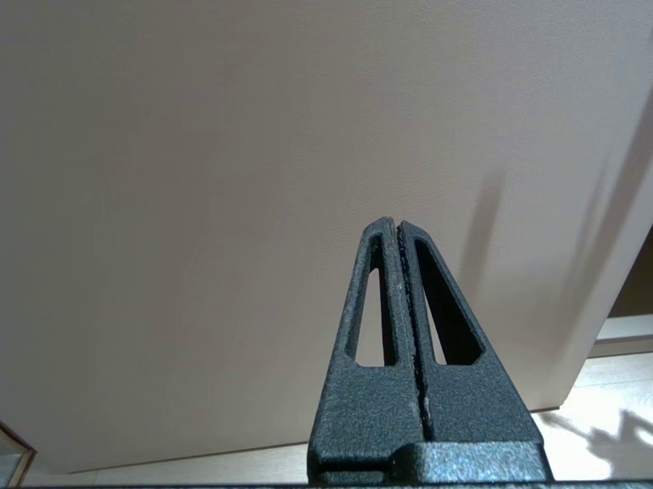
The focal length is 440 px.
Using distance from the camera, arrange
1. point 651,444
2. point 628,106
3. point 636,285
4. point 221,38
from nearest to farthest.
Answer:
point 221,38 → point 628,106 → point 651,444 → point 636,285

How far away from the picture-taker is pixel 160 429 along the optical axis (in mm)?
748

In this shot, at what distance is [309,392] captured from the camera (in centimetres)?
70.8

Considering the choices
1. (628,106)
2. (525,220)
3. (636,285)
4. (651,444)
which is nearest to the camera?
(628,106)

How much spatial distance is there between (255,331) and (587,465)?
64.3 cm

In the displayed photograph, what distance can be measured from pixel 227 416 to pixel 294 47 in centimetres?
59.0

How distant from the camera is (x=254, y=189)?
464mm

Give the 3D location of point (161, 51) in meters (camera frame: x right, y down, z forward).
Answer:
(-0.137, -0.160, 0.376)

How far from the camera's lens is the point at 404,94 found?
16.19 inches

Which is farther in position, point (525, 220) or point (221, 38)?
point (525, 220)

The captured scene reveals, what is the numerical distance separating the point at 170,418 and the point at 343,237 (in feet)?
1.487

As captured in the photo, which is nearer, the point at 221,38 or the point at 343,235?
the point at 221,38

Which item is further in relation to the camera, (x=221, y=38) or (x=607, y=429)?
(x=607, y=429)

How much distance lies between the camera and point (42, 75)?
384mm

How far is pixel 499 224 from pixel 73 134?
1.490 ft

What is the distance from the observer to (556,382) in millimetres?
758

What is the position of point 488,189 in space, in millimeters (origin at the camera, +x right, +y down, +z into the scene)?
(179, -62, 484)

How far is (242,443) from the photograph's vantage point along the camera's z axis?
31.45 inches

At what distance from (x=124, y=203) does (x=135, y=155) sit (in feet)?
0.192

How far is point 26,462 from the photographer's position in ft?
2.758

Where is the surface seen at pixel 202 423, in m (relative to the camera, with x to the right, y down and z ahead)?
(-0.207, 0.299, 0.744)

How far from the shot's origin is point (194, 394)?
688mm

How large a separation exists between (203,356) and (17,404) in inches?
11.83
